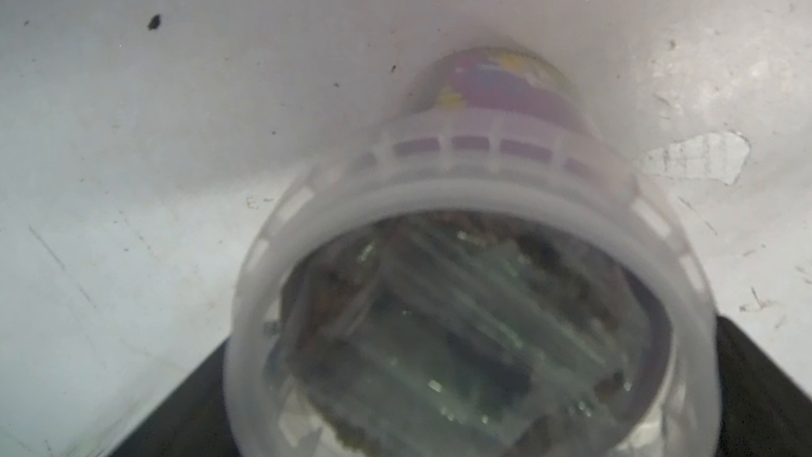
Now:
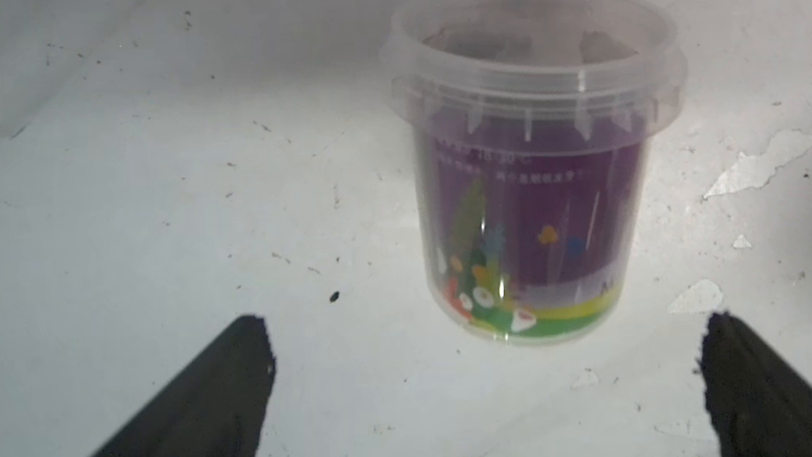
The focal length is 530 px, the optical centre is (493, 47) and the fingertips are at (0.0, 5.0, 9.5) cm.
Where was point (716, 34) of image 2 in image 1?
out of view
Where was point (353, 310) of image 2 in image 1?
[184, 38]
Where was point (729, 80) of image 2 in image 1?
out of view
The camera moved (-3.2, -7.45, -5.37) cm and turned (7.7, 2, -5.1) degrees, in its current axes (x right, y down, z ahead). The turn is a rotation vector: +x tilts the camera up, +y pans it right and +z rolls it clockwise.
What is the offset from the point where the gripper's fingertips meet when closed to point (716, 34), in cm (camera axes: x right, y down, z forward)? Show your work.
Same point in image 1: out of view, so can't triangulate
Depth ≈ 15.8 cm
Right of the camera = (x − centre x) × depth ÷ focal length = (716 − 493) × 15.8 ÷ 530 = 6.6 cm
Down from the camera = (y − centre y) × depth ÷ focal length = (34 − 47) × 15.8 ÷ 530 = -0.4 cm
Offset = (right, down, depth) − fingertips = (6.6, -0.4, 15.8) − (0.0, 5.0, 9.5) = (6.6, -5.4, 6.3) cm
Would the fingertips close on that exact spot? no
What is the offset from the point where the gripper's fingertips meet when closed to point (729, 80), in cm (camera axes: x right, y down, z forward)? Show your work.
Same point in image 1: out of view, so can't triangulate
Depth ≈ 16.0 cm
Right of the camera = (x − centre x) × depth ÷ focal length = (729 − 493) × 16.0 ÷ 530 = 7.1 cm
Down from the camera = (y − centre y) × depth ÷ focal length = (80 − 47) × 16.0 ÷ 530 = 1.0 cm
Offset = (right, down, depth) − fingertips = (7.1, 1.0, 16.0) − (0.0, 5.0, 9.5) = (7.1, -4.0, 6.5) cm
Would the fingertips close on that exact spot? no
